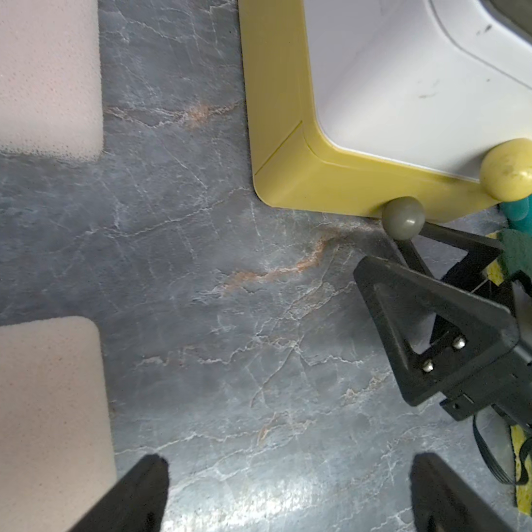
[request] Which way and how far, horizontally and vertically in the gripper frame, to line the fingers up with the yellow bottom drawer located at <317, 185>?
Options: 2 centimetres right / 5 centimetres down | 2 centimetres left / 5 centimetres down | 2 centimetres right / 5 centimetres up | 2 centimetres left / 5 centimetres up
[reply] 2 centimetres right / 5 centimetres up
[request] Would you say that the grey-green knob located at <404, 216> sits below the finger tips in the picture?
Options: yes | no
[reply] no
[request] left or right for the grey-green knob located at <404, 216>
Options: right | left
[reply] right
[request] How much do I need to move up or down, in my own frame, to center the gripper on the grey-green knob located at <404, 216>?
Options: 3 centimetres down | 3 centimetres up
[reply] 3 centimetres up
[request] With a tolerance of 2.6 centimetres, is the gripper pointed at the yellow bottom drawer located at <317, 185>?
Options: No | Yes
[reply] No
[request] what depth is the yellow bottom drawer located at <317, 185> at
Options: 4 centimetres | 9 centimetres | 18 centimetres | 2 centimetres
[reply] 18 centimetres
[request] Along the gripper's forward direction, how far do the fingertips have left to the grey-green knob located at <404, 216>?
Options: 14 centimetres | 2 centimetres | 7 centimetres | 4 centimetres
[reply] 14 centimetres
